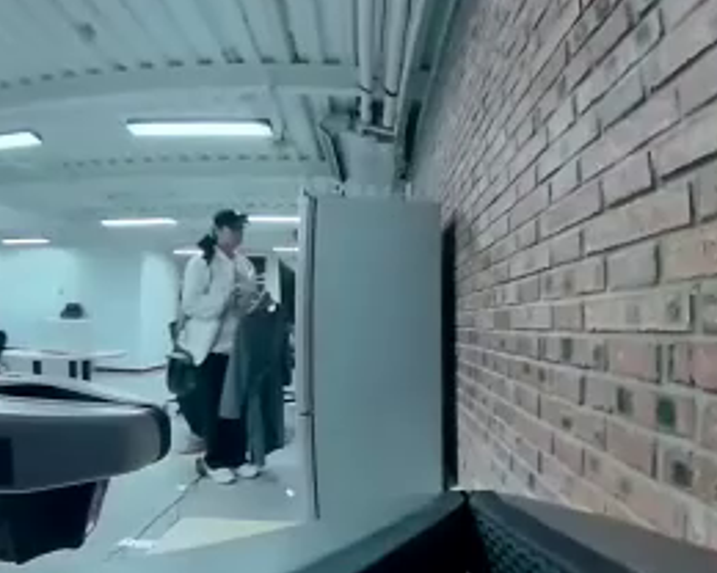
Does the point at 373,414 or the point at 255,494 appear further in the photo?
the point at 255,494

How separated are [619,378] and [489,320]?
665 mm

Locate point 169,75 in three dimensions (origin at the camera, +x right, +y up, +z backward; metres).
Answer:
(-1.508, 1.582, -3.051)

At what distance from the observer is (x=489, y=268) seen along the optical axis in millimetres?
1153

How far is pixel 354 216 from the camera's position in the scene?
1621 mm

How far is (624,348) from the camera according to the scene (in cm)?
46.5

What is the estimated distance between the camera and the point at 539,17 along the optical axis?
2.433 feet

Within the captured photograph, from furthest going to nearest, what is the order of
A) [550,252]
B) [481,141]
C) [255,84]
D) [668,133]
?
[255,84], [481,141], [550,252], [668,133]

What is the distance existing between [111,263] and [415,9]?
4.155 metres

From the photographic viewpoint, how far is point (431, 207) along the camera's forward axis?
1.629 m

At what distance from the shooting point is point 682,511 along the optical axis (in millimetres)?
328

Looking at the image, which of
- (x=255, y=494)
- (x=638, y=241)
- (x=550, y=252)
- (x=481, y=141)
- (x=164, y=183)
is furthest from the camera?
(x=164, y=183)

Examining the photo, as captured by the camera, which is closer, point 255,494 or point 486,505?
point 486,505

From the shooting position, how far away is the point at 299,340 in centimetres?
159.1

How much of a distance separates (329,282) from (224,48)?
2.292 m

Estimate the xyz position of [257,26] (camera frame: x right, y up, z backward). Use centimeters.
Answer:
(-74.1, 171.3, -260.5)

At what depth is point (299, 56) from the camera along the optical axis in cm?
293.5

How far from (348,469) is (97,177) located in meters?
4.619

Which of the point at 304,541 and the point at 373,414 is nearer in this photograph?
the point at 304,541

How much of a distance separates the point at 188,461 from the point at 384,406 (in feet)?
6.998

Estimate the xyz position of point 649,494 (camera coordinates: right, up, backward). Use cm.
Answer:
(33.7, -25.9, -39.1)

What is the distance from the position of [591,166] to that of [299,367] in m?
1.275

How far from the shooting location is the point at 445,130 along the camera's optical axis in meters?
1.932
